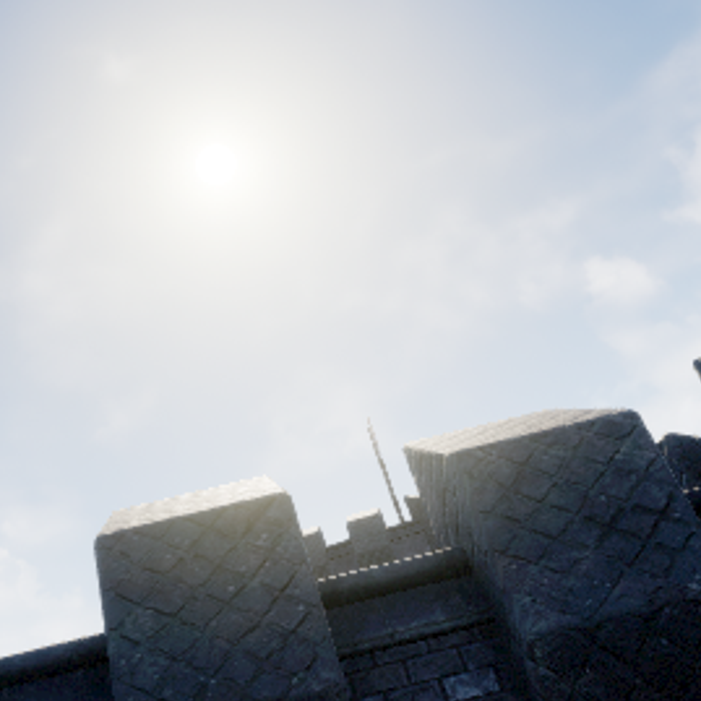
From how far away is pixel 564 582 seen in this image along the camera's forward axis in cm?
589

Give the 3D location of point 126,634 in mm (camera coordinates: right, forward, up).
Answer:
(-1468, 5406, -1763)

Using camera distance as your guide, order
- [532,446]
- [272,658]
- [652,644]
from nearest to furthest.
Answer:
1. [272,658]
2. [652,644]
3. [532,446]

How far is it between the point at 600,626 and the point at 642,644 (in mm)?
258

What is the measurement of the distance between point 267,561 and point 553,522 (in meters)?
1.88

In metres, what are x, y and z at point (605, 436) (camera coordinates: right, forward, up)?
(1.63, 6.36, -0.53)

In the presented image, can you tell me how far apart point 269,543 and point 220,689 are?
2.96ft

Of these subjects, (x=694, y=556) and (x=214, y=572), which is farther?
(x=694, y=556)

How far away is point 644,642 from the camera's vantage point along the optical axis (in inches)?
231

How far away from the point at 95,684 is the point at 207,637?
0.96 m

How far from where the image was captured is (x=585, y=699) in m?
5.76

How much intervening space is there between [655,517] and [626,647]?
32.7 inches

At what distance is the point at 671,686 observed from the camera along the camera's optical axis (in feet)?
19.3

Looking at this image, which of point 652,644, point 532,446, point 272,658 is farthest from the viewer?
point 532,446

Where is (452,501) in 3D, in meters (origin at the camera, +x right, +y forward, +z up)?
(0.62, 6.43, -1.02)

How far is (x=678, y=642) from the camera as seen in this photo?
19.4 feet

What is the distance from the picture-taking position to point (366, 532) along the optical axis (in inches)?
1343

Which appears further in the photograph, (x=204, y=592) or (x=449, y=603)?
(x=449, y=603)

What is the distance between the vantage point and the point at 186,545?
5680 mm

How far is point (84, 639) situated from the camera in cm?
588

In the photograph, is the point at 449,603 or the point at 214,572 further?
the point at 449,603

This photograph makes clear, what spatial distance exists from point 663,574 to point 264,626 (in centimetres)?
250

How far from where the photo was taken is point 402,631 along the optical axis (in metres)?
6.05
